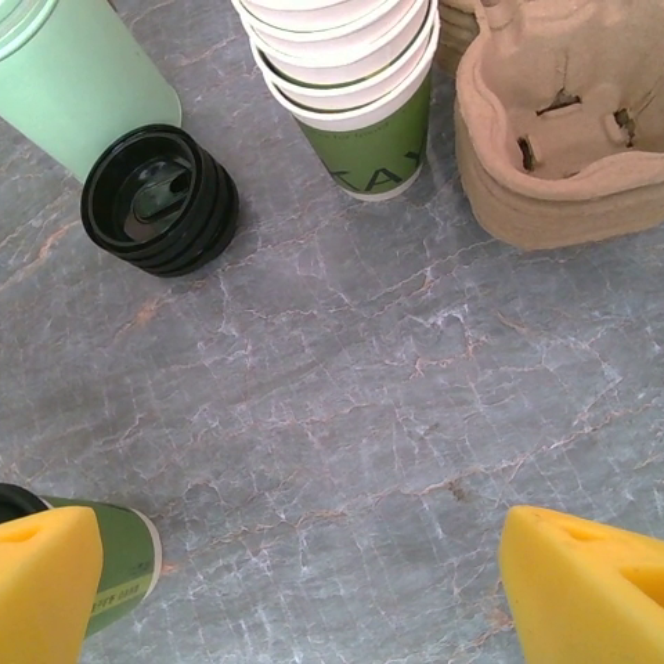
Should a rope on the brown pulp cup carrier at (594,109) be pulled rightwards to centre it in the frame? no
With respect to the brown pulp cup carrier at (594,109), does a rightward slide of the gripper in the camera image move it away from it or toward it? toward it
